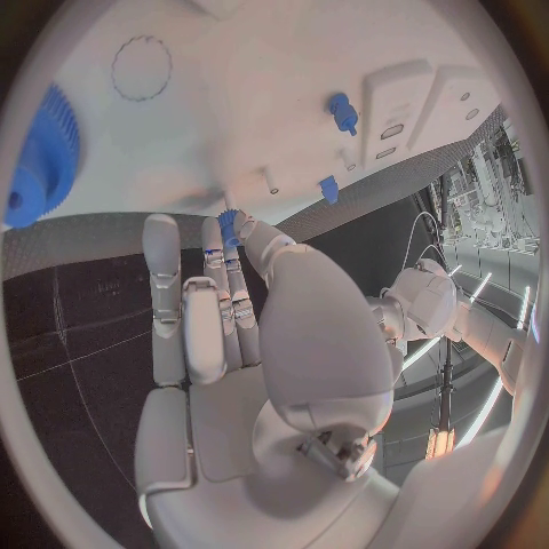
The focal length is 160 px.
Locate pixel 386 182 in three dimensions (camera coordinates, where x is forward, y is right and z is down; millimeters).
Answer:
(239, 235, -149)

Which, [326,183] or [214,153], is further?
[326,183]

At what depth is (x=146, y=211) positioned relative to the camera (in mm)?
98

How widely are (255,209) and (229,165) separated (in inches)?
3.70

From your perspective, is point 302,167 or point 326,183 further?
point 326,183

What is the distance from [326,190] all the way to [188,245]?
201mm

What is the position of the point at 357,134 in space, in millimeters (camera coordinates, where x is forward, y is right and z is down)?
(99, 75, -96)

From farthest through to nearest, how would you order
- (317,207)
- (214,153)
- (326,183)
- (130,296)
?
(130,296) → (317,207) → (326,183) → (214,153)

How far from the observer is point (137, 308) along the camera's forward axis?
0.48 m

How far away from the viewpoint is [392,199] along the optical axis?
410mm

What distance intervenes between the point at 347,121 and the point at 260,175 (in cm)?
7.9

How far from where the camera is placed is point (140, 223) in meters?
0.11

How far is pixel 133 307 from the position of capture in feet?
1.53

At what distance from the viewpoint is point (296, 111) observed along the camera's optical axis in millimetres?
71

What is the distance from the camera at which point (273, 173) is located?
12.8 centimetres

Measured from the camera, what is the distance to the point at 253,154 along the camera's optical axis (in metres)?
0.10

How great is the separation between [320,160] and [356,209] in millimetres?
359

